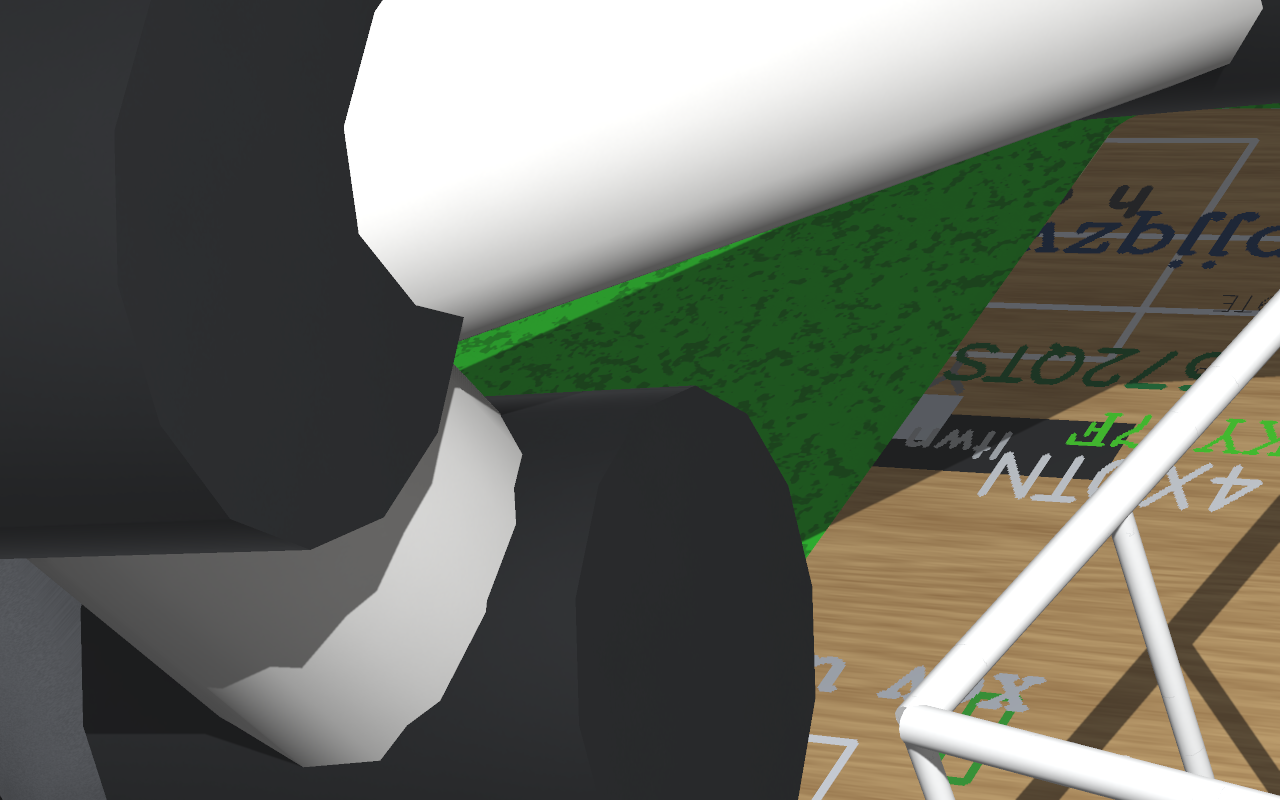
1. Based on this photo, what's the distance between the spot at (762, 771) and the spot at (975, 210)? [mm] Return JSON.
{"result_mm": 430}
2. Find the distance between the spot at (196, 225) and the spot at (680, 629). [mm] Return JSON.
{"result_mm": 172}
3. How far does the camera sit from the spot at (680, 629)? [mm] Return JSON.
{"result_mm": 696}
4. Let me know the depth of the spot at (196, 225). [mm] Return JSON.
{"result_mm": 558}
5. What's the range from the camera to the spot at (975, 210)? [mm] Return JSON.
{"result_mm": 1125}
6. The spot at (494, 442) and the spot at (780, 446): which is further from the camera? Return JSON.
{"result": "spot at (780, 446)"}
